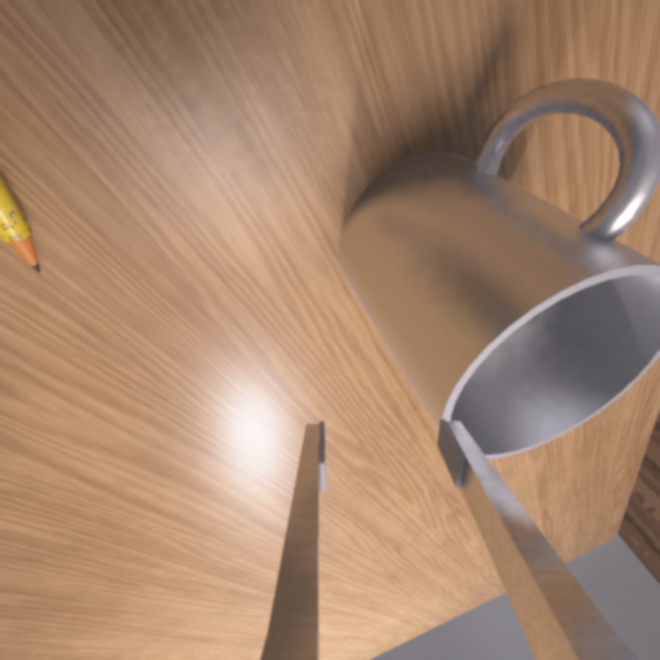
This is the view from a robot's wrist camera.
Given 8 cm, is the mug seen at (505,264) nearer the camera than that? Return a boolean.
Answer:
False
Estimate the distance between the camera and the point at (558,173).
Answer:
Approx. 20.5 cm
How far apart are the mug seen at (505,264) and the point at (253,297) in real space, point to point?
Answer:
Approx. 12.3 cm
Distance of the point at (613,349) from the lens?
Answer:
Approx. 15.2 cm
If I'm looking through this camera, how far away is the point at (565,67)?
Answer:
Approx. 17.0 cm
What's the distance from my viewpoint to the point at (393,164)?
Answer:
Approx. 17.5 cm
